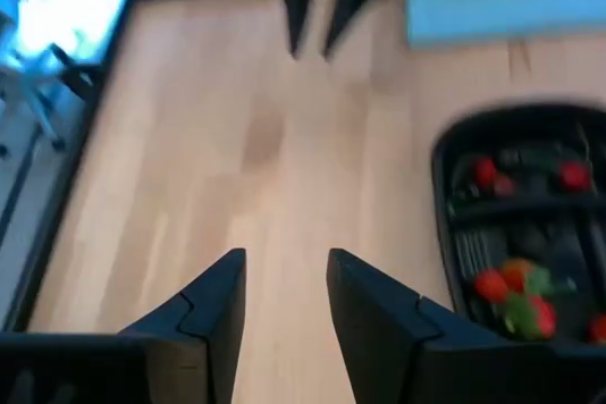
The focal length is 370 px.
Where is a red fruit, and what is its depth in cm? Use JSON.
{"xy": [490, 285], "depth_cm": 32.0}
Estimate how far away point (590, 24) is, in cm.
39.4
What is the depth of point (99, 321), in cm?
43.6
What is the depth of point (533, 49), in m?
0.408
